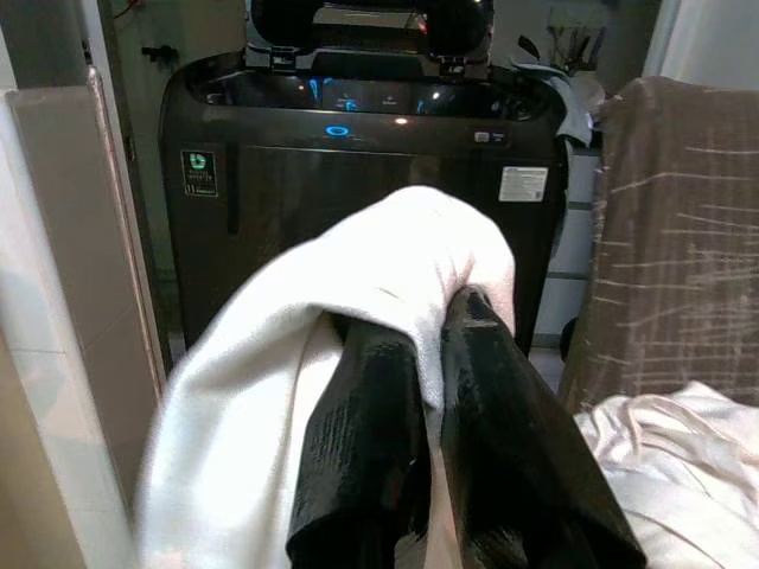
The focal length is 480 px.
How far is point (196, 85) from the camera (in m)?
0.645
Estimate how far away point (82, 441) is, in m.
0.606
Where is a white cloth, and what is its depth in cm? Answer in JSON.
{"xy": [676, 455], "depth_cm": 31.1}
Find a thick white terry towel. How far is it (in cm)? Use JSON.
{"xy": [219, 477], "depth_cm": 8.0}
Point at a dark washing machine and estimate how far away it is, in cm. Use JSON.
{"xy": [286, 139], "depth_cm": 60.7}
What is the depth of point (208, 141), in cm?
60.9
